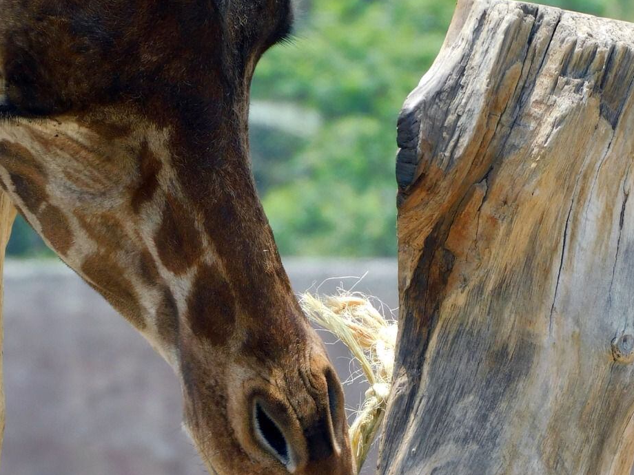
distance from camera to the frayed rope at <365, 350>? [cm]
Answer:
160.5
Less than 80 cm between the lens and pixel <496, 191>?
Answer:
no
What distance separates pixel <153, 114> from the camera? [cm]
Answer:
142.4
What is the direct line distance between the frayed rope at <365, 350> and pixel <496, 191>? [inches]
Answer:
11.3
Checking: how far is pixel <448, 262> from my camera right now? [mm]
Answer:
1386
